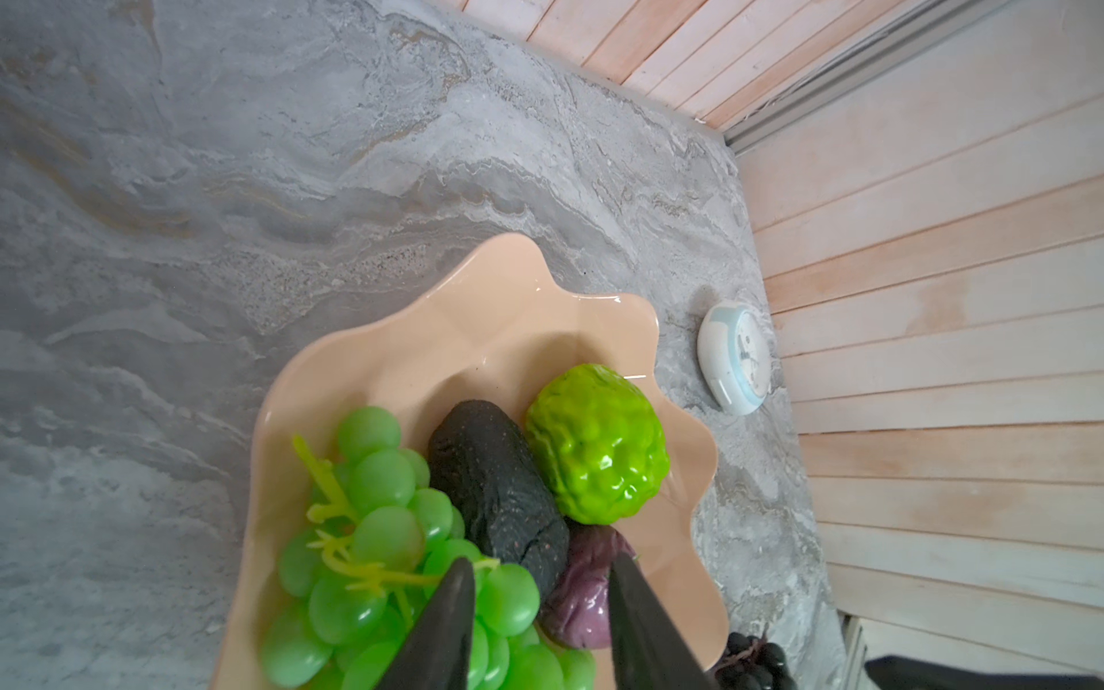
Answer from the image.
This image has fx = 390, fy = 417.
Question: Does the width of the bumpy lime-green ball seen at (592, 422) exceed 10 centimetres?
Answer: No.

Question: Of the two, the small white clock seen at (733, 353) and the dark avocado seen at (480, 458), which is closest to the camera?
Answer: The dark avocado is in front.

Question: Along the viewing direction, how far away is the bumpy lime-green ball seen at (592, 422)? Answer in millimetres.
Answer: Looks like 167 millimetres.

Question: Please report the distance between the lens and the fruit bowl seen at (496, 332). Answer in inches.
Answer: 6.9 inches.

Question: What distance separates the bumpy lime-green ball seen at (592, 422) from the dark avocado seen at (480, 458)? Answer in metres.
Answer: approx 0.049 metres

